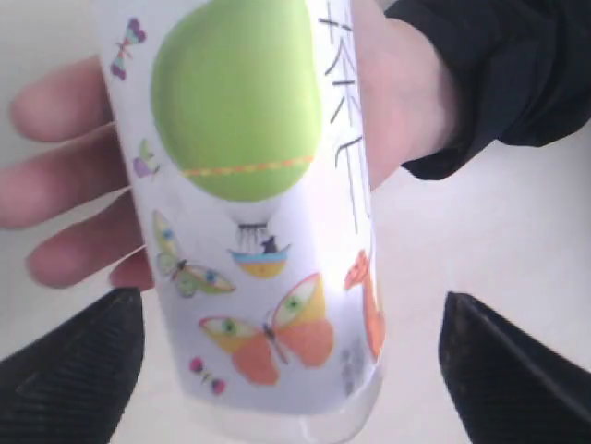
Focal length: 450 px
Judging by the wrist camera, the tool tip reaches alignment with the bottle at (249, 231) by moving up.
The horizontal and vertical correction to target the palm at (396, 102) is 3 cm right and 5 cm up.
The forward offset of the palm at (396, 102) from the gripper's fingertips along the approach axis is 6 cm.
